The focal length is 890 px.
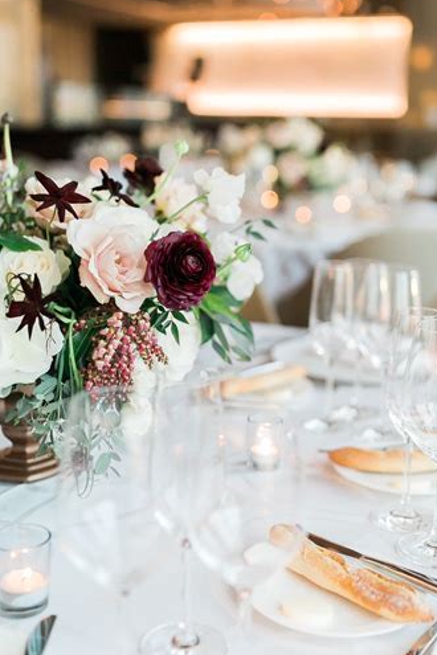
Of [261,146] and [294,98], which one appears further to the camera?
[294,98]

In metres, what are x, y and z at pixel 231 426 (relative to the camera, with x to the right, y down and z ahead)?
(0.01, 0.08, 0.75)

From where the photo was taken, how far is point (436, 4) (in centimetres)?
840

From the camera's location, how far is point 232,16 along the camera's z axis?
9.10 m

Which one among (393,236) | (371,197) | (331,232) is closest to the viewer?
(393,236)

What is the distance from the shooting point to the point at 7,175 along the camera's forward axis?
1108 mm

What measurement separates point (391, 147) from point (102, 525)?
8450mm

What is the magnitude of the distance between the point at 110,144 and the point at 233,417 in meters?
4.17

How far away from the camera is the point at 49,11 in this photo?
7.46 metres

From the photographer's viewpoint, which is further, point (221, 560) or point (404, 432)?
point (404, 432)

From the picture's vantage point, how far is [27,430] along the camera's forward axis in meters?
1.05

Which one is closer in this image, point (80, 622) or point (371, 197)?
point (80, 622)

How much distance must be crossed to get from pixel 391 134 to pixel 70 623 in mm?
8434

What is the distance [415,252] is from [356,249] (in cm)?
23

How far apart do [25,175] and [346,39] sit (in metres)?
8.73

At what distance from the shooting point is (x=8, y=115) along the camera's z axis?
1.13 meters

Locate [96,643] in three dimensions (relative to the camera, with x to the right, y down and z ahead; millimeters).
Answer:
(-102, 265, 745)

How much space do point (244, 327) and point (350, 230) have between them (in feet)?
9.03

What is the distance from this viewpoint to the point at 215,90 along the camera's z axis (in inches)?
393

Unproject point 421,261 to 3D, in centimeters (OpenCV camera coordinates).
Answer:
(70, -23, 303)

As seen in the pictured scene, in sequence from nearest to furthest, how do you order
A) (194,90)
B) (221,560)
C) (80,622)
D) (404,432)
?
(221,560) → (80,622) → (404,432) → (194,90)

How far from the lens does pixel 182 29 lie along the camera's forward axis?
9436 mm

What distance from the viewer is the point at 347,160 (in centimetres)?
450
